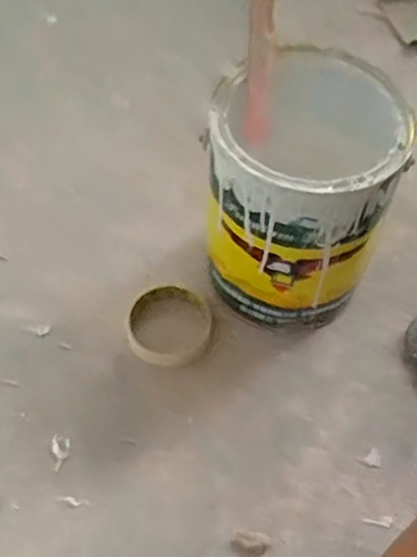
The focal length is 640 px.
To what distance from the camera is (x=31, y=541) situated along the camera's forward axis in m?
0.521

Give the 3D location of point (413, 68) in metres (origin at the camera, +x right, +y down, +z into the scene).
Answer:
(0.299, -0.303, 0.961)

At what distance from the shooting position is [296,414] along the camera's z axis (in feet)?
1.945

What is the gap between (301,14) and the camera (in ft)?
3.197

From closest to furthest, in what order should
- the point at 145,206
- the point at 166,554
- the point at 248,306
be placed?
the point at 166,554 → the point at 248,306 → the point at 145,206

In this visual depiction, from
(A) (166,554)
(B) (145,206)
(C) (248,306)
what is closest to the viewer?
(A) (166,554)

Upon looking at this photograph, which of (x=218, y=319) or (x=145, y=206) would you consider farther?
(x=145, y=206)

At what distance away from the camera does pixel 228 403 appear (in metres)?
0.593

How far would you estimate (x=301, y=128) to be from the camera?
65.4 centimetres

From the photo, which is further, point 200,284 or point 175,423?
point 200,284

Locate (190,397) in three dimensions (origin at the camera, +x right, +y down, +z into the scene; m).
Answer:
(-0.017, 0.112, 0.597)

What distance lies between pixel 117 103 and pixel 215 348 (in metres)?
0.389

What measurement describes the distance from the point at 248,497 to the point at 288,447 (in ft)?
0.200

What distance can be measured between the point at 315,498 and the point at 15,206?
1.459 ft

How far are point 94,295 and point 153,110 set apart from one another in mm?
291

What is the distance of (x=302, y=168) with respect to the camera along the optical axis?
0.701m

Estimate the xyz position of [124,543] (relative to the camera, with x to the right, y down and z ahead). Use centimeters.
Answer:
(-7.1, 22.2, 52.2)

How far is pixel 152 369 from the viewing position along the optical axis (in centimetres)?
61.9

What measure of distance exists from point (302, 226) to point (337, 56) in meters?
0.153

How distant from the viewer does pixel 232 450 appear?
569 millimetres

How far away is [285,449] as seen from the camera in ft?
1.882

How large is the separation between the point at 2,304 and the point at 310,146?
351 millimetres

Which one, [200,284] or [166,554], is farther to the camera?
[200,284]
